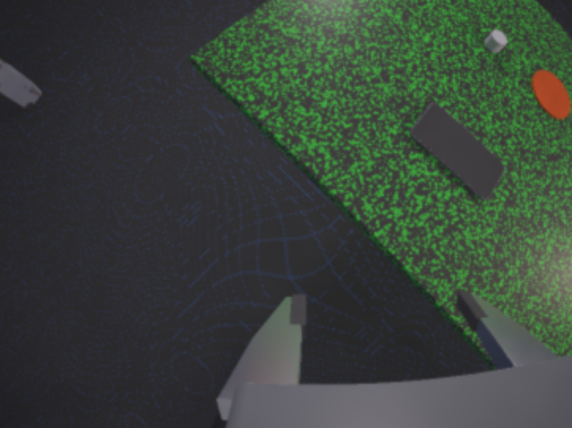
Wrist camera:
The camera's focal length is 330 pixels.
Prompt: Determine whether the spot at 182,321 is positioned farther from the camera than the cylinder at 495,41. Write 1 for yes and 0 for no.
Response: 1

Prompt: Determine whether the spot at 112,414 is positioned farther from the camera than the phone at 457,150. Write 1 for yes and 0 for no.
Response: 1

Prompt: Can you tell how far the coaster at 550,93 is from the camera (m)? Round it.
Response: 0.42

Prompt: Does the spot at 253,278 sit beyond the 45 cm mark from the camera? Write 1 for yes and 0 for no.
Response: 1

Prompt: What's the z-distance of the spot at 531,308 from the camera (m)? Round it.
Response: 0.38

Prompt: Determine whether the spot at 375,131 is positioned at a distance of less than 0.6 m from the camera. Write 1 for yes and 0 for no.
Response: 1

